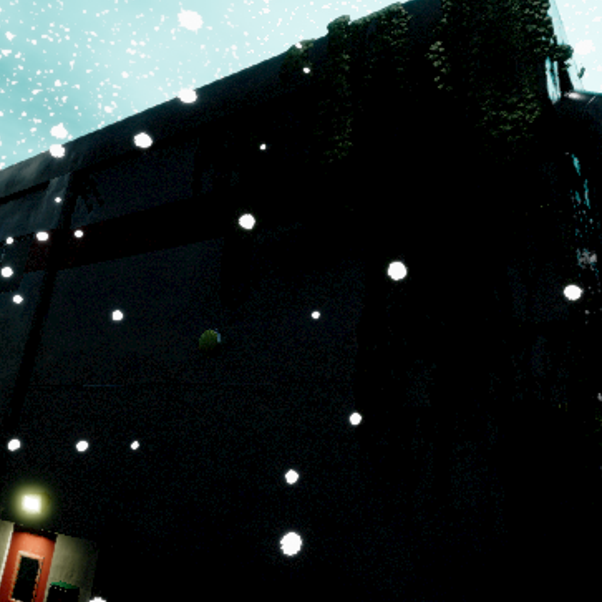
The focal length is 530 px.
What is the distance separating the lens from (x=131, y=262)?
11070mm

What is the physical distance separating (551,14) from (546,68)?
1617 millimetres

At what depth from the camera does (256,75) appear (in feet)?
32.3

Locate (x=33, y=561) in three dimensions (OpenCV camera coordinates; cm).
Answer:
(-464, 448, 1060)

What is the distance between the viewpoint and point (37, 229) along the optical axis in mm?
13419

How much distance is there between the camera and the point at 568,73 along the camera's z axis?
7.83 m

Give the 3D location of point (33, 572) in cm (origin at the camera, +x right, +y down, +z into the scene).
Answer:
(-459, 463, 1051)

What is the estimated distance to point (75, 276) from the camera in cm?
1222

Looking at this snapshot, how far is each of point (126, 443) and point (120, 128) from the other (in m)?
7.04

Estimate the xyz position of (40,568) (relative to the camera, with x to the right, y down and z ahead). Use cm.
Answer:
(-442, 450, 1038)

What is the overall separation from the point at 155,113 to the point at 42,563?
8826 millimetres

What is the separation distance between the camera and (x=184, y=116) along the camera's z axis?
10921 millimetres

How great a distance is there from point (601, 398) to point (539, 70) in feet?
16.4

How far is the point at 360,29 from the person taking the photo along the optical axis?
8417mm

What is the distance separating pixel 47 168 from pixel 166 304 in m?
6.67

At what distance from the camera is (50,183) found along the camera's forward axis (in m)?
13.7

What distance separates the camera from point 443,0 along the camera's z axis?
742cm
